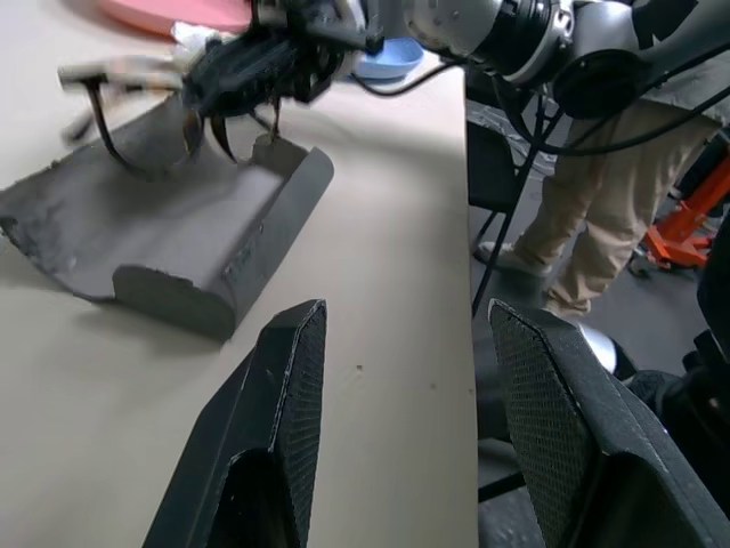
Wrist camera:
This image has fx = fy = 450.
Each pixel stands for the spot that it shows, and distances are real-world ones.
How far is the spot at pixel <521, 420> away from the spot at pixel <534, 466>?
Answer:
Looks like 0.009 meters.
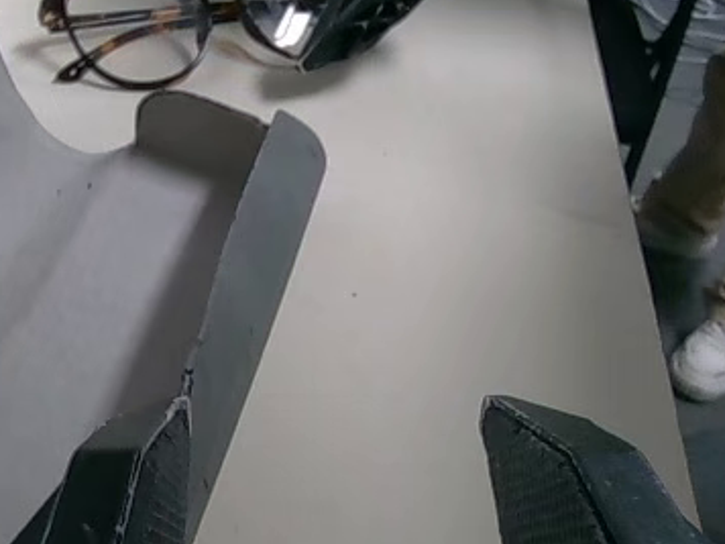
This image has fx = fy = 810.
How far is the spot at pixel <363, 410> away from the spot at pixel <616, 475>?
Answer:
Looks like 0.128 meters.
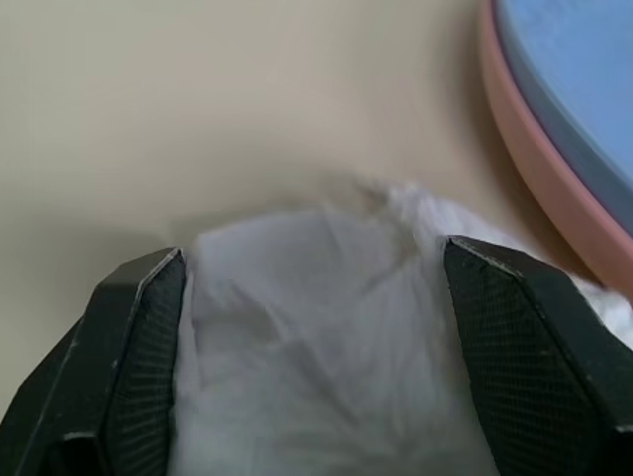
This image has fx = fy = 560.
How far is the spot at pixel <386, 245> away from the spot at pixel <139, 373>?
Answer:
Looks like 0.053 meters.
